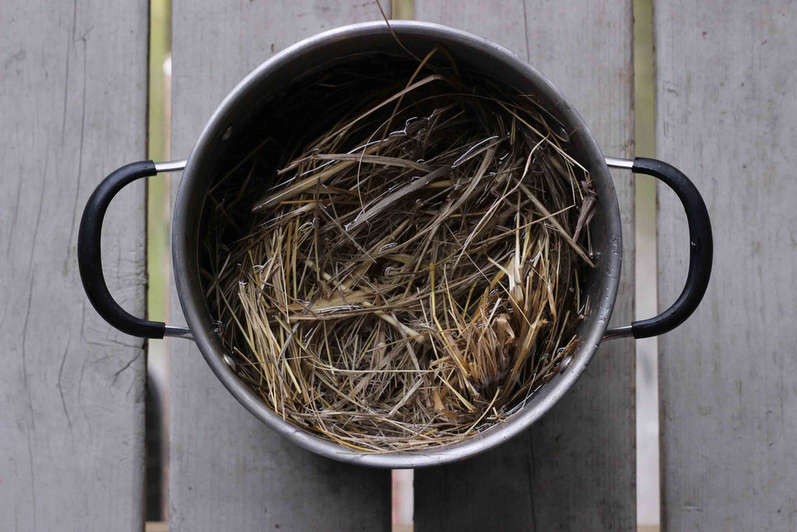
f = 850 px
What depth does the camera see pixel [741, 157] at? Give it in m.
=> 0.539
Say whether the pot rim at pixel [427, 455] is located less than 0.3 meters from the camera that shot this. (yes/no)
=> no
